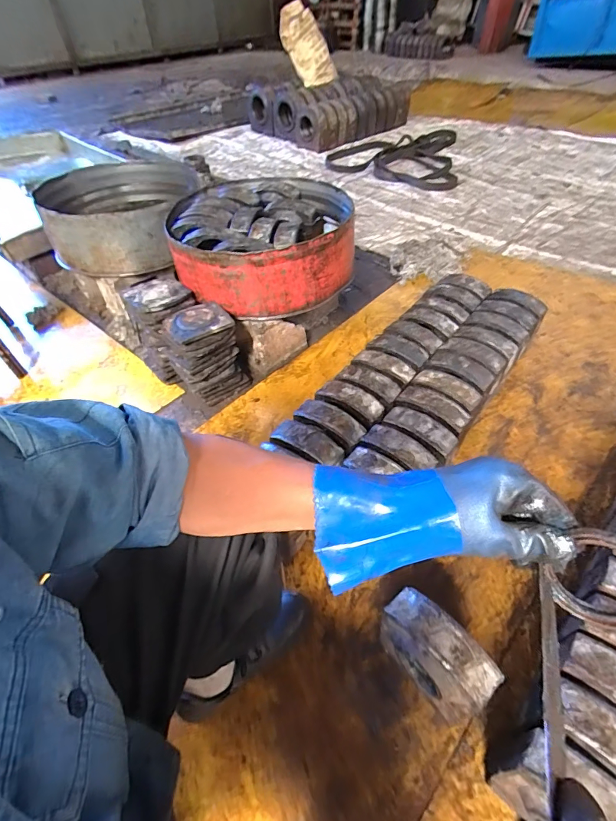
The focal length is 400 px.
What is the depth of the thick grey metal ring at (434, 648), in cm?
67.9
